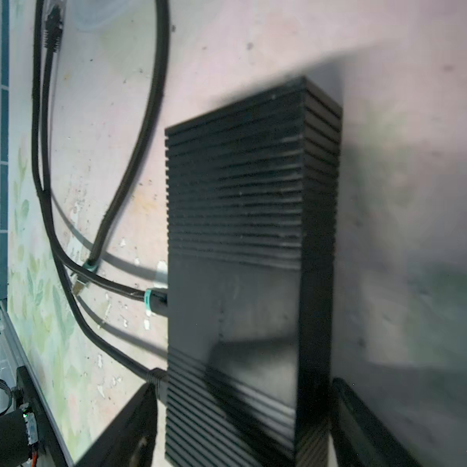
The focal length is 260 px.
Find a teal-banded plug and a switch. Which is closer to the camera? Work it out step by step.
Teal-banded plug: at (155, 301), depth ≈ 15.1 cm
Switch: at (243, 202), depth ≈ 8.8 cm
Comparison: 8.8 < 15.1
Closer to the camera: switch
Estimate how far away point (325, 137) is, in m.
0.083
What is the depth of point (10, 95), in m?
0.425
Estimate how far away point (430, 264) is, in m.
0.077
